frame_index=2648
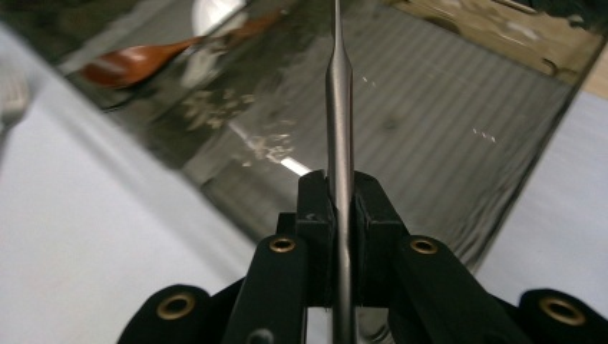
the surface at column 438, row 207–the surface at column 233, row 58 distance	0.201 m.
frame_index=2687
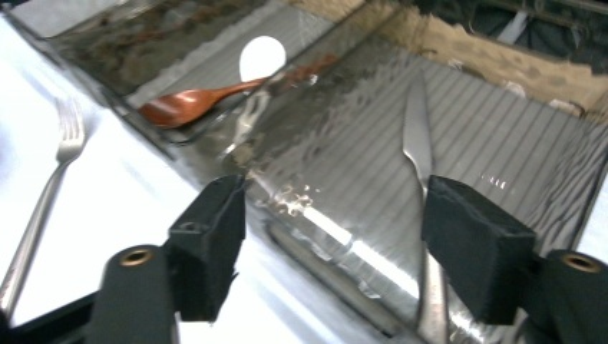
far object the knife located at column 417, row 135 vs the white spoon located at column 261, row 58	The white spoon.
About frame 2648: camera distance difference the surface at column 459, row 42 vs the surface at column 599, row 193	0.064 m.
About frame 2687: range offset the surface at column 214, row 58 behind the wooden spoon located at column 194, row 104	0.062 m.
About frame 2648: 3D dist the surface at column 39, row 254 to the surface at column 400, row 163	0.254 m.
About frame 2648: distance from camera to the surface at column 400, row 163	0.218 m.
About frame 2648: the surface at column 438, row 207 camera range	0.203 m.
